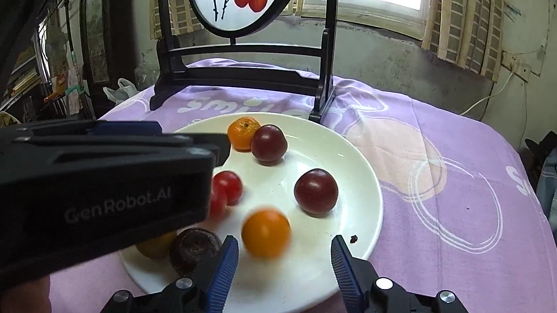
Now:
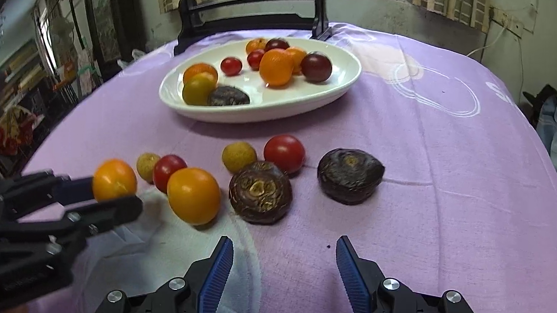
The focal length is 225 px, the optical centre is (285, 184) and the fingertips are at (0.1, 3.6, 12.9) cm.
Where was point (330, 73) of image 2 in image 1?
[335, 201]
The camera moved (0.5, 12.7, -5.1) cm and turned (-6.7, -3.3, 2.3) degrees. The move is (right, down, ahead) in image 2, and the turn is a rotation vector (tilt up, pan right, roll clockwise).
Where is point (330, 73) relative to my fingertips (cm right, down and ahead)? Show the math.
Same point in image 1: (335, 201)
Lens distortion: too large to triangulate
Estimated depth ≈ 24.1 cm
Right of the camera ≈ 5.4 cm
Down from the camera ≈ -13.2 cm
From the fingertips = (right, down, depth) − fingertips = (5.4, -13.2, 24.1) − (0.1, 3.6, 12.9) = (5.3, -16.8, 11.2) cm
Between the fingers? no
